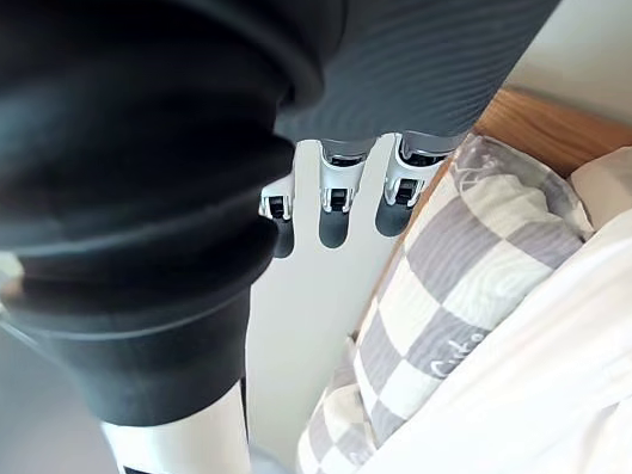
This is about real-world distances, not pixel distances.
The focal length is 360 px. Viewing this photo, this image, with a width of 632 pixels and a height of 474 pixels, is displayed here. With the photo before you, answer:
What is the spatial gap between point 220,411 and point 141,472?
0.067 feet

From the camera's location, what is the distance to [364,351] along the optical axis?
824 millimetres

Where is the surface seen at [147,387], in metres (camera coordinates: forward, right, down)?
(0.058, -0.029, 0.026)

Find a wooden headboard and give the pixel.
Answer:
(546,128)

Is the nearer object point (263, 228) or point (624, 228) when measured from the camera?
point (263, 228)

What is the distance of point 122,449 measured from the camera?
6.5 cm

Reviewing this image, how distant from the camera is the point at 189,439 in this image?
0.066 m

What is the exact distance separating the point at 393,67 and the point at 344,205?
0.099 metres

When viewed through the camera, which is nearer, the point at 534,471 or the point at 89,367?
the point at 89,367

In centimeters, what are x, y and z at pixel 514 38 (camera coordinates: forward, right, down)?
(7.4, 3.7, -3.7)

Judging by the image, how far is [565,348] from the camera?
0.342m

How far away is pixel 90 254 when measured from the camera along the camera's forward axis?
4.8 centimetres

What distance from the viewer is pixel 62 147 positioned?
4.4cm

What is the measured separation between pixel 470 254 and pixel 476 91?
515 millimetres

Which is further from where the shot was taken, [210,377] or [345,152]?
[345,152]

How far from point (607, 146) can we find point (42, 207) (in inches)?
32.15

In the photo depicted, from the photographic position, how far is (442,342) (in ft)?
2.017

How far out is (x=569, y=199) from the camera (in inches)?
22.56
